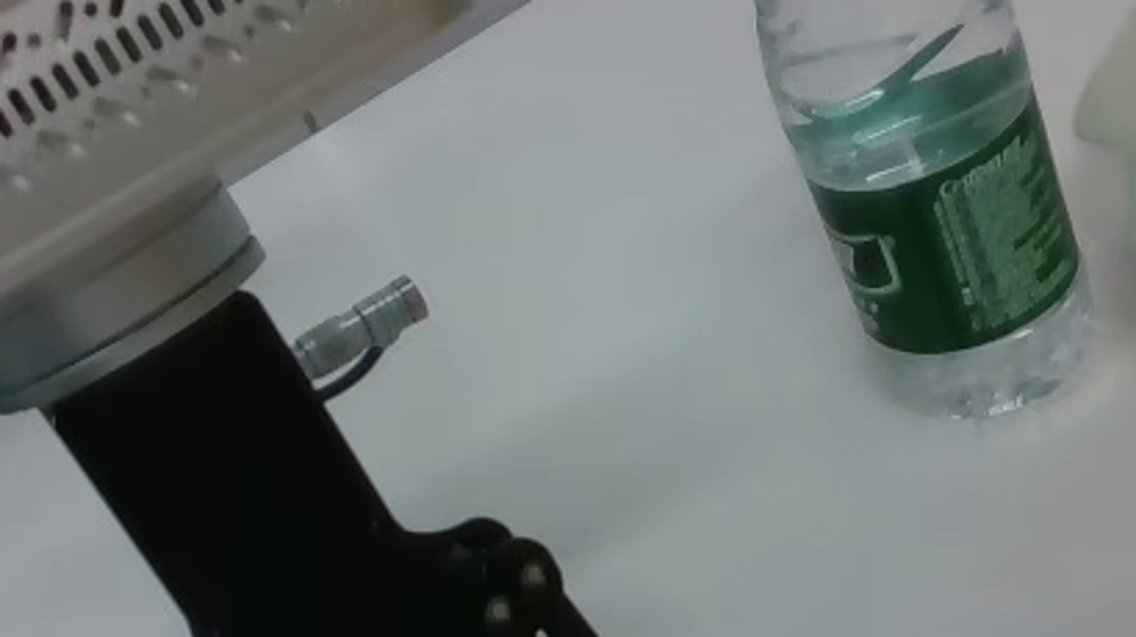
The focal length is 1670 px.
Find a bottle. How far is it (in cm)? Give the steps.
Location: (890, 48)
Opposite edges: (797, 151), (1031, 84)
Size in the image = √((1031 - 797)² + (151 - 84)²) = 243 px
Actual size ≈ 5.7 cm
Depth = focal length × actual size / size in the image = 1670 × 5.7 / 243 = 39.2 cm
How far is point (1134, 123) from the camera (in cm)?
44.4
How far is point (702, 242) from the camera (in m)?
0.584
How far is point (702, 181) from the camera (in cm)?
61.4
